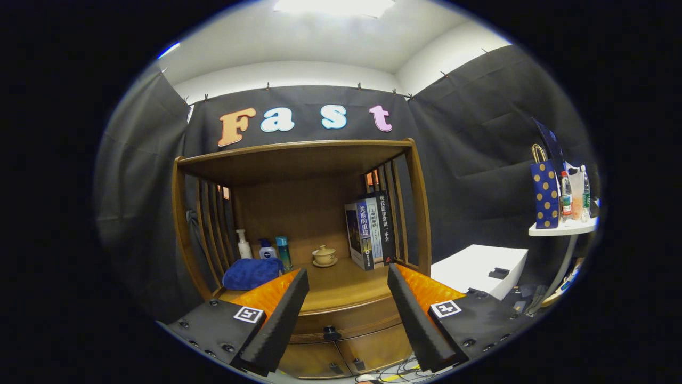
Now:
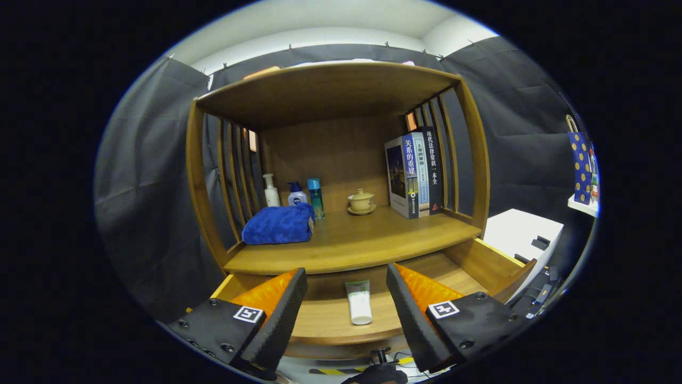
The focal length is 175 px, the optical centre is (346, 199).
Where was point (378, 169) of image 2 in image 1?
[339, 226]
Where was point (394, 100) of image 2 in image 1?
[352, 165]
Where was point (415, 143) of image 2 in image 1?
[369, 208]
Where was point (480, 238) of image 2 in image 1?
hidden
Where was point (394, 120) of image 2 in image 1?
[355, 179]
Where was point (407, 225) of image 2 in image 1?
[363, 276]
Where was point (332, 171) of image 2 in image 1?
[298, 227]
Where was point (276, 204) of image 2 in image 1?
[248, 256]
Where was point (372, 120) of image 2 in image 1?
[333, 180]
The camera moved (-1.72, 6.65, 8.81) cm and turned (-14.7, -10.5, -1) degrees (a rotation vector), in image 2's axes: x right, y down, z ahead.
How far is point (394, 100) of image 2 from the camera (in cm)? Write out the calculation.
Match in image 1: (352, 165)
Lens distortion: too large to triangulate
Estimated depth ≈ 42.6 cm
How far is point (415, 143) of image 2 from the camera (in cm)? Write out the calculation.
Match in image 1: (369, 208)
Lens distortion: too large to triangulate
Estimated depth ≈ 41.9 cm
